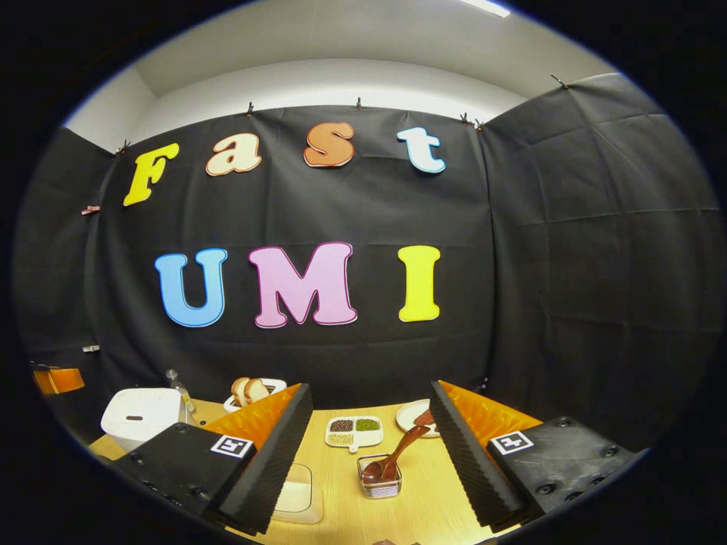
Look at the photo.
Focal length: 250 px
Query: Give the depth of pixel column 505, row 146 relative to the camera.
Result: around 90.9 centimeters
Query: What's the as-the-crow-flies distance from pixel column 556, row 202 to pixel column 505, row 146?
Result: around 46.8 centimeters
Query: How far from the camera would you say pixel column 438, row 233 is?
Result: around 93.3 centimeters
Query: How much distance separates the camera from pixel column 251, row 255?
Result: around 77.2 centimeters
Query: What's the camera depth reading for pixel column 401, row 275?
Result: around 88.3 centimeters
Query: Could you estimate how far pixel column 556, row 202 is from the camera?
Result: around 68.6 centimeters
